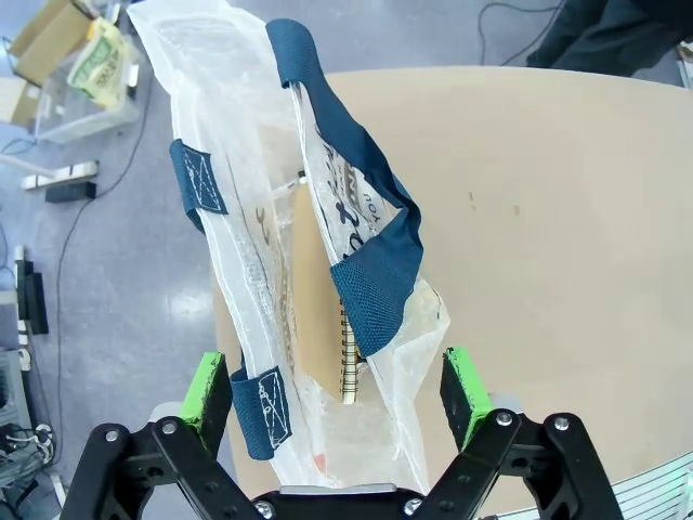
I'm checking: pixel (277, 486) further than 30 inches from the camera? Answer: no
I'm checking: pixel (56, 354) further than 100 inches from the camera? Answer: no
I'm checking: pixel (640, 133) further than 10 inches from the camera? Answer: yes
I'm checking: pixel (75, 373) further than 30 inches from the camera? Answer: yes
I'm checking: pixel (628, 229) further than 40 inches from the camera? Answer: no
I'm checking: pixel (566, 104) further than 9 inches from the camera? Answer: yes
